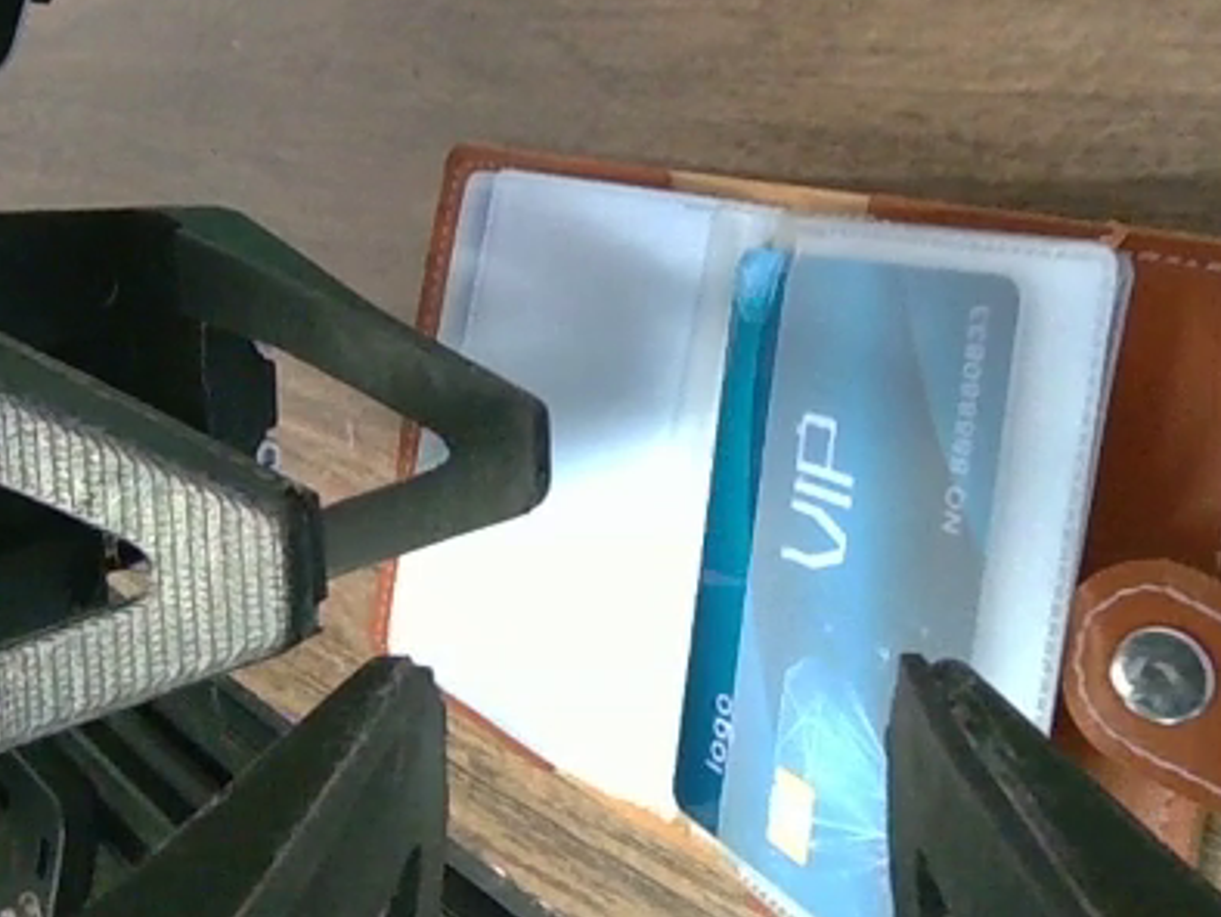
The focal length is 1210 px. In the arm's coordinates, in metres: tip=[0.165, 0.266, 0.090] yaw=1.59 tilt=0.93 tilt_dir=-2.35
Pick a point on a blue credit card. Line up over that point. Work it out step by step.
Blue credit card: pixel (890, 484)
Spot straight below the gripper: (1013, 667)
Offset right in the picture ≈ -0.018 m
Offset up in the picture ≈ 0.020 m
Picture right, in the arm's axes = (cos(yaw), sin(yaw)) = (cos(1.59), sin(1.59)) = (-0.019, 1.000)
Picture up, in the arm's axes = (-sin(yaw), cos(yaw)) = (-1.000, -0.019)
Move = offset right × picture right + offset up × picture up = -0.018 × (-0.019, 1.000) + 0.020 × (-1.000, -0.019) = (-0.020, -0.018) m
Target = tip + move = (0.165, 0.266) + (-0.020, -0.018) = (0.145, 0.248) m
Distance to move = √((-0.020)² + (-0.018)²) = 0.027 m
Lined up to begin with (within 0.02 m)? 0.027 ≥ 0.02, so no
